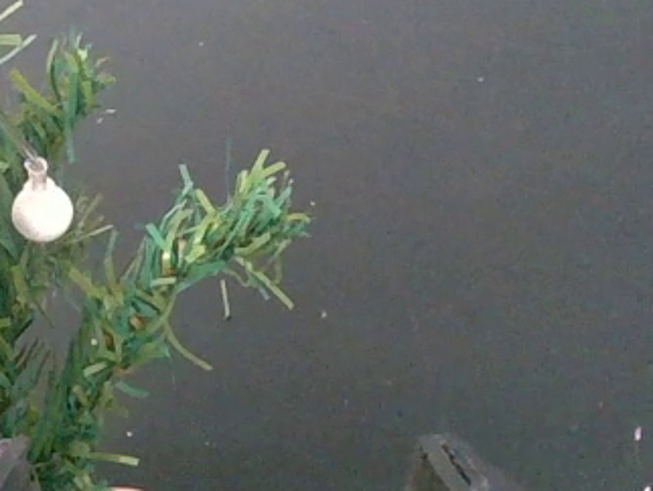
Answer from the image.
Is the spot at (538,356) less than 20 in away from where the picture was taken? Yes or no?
yes
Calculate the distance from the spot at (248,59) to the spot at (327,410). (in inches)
9.0 in
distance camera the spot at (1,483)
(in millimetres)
77 mm
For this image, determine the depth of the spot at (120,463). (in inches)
13.8 in
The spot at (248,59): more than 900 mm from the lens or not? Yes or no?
no
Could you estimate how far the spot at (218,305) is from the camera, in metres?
0.388 m
